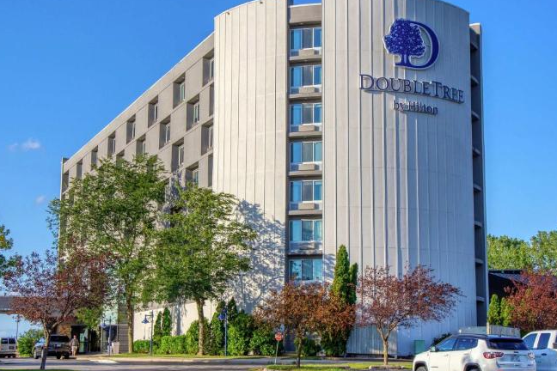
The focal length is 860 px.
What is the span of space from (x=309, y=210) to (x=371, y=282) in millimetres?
12516

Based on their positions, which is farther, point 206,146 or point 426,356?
point 206,146

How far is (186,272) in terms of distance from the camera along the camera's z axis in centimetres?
5661

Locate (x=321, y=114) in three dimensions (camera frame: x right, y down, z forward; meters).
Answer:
(3.03, -4.96, 60.30)

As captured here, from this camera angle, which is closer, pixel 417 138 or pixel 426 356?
pixel 426 356

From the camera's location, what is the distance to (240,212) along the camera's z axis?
6174 centimetres

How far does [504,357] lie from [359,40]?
38953 mm

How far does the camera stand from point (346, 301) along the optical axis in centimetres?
5579

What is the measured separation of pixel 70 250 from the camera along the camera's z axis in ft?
172

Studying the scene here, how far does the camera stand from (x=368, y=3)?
60.6m

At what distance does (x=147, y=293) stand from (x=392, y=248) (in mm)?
17410

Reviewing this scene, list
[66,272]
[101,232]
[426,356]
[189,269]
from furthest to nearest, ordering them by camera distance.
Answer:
[101,232] → [189,269] → [66,272] → [426,356]

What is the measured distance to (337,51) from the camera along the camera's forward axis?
6034 cm

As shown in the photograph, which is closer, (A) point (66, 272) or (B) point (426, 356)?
(B) point (426, 356)

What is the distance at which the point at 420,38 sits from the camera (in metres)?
61.2

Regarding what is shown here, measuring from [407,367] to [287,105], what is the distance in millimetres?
24839

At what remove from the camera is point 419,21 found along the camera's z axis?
6178cm

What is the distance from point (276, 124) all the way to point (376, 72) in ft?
26.1

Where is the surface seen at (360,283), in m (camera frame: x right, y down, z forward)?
(5.13, 6.14, 53.78)

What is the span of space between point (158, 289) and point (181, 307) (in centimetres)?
892

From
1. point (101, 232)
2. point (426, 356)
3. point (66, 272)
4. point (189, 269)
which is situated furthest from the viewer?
point (101, 232)

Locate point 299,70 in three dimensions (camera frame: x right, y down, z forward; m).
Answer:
(1.51, -8.22, 61.88)

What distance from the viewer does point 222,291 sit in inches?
2339
